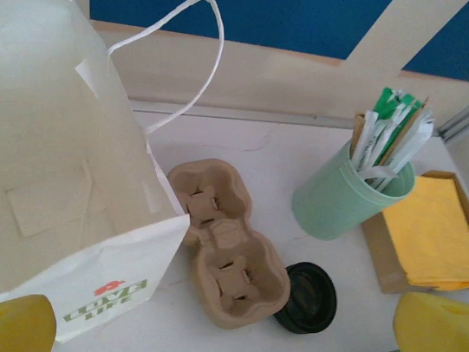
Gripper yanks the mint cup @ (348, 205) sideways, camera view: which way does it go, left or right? left
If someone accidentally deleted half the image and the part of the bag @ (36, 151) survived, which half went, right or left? right
